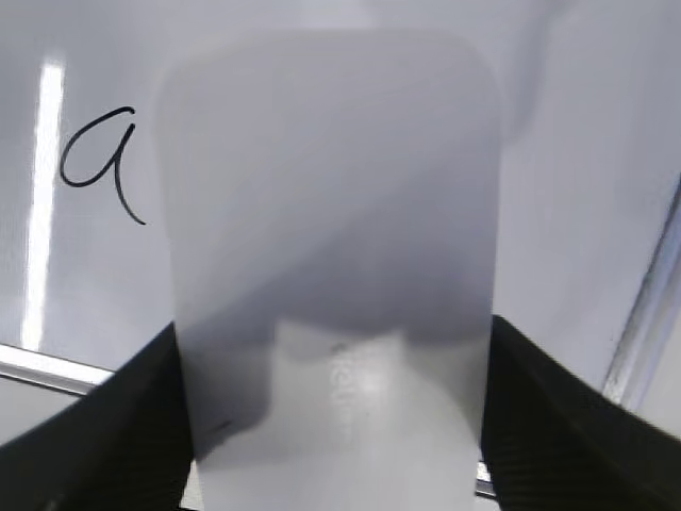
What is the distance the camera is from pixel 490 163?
0.24m

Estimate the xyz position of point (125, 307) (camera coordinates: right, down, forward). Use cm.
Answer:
(-11.4, 3.7, 27.4)

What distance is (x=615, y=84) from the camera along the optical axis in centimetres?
22.5

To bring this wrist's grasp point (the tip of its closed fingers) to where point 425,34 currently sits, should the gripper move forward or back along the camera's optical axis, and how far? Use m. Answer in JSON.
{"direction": "forward", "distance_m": 0.106}

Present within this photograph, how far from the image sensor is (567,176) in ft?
0.78

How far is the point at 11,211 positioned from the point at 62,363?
0.09 m

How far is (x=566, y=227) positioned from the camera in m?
0.24

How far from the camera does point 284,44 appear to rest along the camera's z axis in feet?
0.76

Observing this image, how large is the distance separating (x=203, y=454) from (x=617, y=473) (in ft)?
0.25

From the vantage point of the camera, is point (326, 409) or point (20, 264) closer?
point (326, 409)

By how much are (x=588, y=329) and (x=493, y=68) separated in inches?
5.22

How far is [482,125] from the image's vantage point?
0.23m

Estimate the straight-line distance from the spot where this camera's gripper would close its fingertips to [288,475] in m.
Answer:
0.03

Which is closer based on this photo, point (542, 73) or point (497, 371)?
point (497, 371)

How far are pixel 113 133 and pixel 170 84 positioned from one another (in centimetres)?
3.8

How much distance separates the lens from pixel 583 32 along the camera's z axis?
22.2cm

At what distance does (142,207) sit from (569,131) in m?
0.20

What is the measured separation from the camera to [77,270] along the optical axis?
0.888ft

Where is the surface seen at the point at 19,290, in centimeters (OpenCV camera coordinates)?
(-17.0, 2.9, 27.7)

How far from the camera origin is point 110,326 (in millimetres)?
278

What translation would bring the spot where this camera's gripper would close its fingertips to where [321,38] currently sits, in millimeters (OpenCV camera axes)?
(-8, -112, 109)

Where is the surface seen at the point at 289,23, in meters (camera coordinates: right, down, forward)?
(-0.023, -0.094, 0.232)

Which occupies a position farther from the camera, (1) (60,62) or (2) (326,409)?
(1) (60,62)

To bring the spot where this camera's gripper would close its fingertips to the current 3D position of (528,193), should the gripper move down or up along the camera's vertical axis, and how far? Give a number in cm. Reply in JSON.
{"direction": "up", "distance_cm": 4.5}

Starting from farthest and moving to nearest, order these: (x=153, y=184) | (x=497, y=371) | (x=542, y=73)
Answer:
(x=153, y=184) → (x=542, y=73) → (x=497, y=371)

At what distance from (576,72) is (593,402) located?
18.3cm

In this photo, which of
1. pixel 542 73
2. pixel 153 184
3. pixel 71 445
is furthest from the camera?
pixel 153 184
